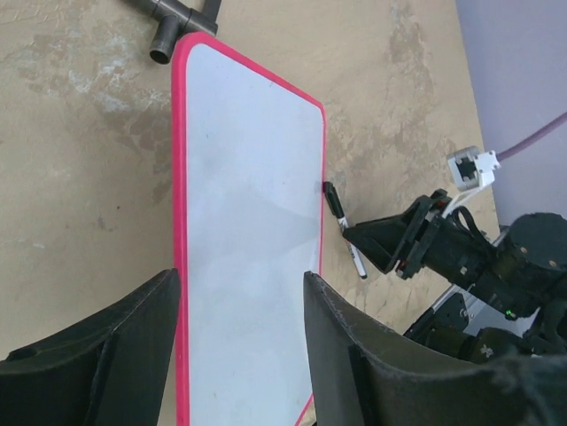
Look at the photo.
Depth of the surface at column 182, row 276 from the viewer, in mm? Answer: 198mm
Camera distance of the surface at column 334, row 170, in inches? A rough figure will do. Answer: 20in
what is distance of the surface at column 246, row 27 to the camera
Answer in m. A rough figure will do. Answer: 0.41m
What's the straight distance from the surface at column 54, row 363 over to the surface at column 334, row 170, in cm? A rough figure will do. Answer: 46cm
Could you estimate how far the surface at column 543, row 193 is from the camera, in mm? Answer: 691mm
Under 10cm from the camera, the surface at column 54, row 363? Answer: yes
